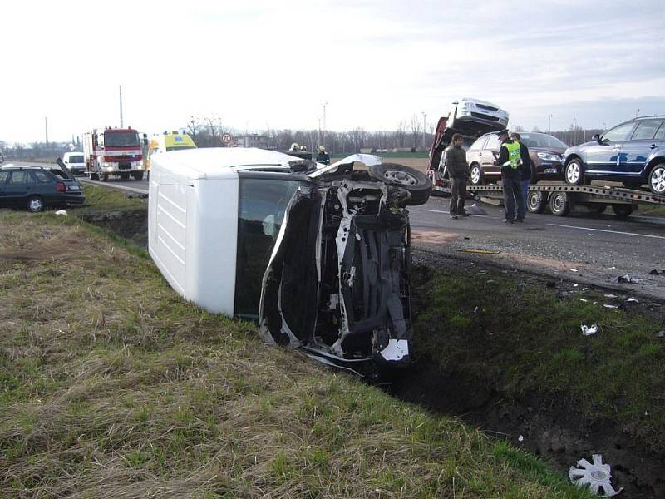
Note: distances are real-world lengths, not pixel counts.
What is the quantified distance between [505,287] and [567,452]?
8.51 ft

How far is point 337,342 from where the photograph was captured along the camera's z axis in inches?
229

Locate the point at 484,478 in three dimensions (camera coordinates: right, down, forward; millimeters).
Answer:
(846, 1278, 3580)

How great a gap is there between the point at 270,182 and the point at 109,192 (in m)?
18.6

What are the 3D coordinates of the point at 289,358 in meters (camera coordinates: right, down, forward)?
(-0.38, 0.96, 5.66)

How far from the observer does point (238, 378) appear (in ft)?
15.9

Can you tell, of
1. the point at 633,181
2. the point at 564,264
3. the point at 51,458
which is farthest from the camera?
the point at 633,181

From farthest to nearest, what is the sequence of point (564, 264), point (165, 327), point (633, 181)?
point (633, 181), point (564, 264), point (165, 327)

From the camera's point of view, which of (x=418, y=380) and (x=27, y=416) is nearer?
(x=27, y=416)

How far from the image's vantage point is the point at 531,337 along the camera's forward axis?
6.35 meters

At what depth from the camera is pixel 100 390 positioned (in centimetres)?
449

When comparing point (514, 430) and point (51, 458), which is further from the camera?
point (514, 430)

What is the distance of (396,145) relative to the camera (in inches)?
2894

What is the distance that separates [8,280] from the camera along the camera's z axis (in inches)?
304

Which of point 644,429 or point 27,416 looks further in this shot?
point 644,429

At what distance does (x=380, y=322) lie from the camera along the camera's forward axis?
5.74 meters

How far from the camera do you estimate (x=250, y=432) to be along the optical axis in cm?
395

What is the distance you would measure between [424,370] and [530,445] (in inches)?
62.2

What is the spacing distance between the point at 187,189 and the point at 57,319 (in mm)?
1818

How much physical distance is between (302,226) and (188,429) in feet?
8.09

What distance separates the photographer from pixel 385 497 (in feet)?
10.9

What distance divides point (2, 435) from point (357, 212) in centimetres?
333

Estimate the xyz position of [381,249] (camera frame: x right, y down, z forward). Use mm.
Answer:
(453, -4, 5879)
